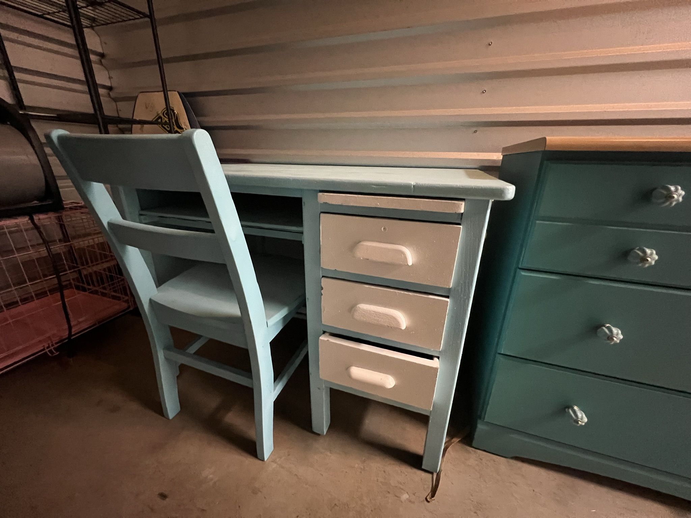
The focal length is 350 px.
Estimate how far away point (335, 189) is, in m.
0.802
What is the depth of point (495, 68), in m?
1.130
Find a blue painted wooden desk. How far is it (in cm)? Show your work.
Pixel: (381, 280)
Opposite edges: (323, 167), (439, 465)
Size in the image = sqrt((439 - 323)^2 + (465 - 167)^2) = 320 px
True size: about 80.9 cm
Depth = focal length * true size / size in the image = 350 * 80.9 / 320 = 88.5 cm
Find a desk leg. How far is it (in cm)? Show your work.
Pixel: (455, 328)
Opposite edges: (430, 469), (478, 199)
Size in the image = sqrt((478 - 430)^2 + (469 - 199)^2) = 274 px
True size: about 65.9 cm
Depth = focal length * true size / size in the image = 350 * 65.9 / 274 = 84.2 cm
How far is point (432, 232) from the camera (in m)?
0.769
